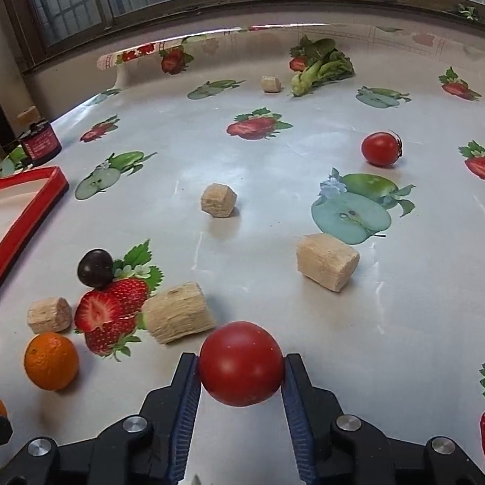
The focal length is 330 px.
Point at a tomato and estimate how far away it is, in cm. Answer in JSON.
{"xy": [240, 359], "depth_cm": 11.0}
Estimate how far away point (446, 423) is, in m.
0.13
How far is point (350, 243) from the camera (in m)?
0.21
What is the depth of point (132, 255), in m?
0.24
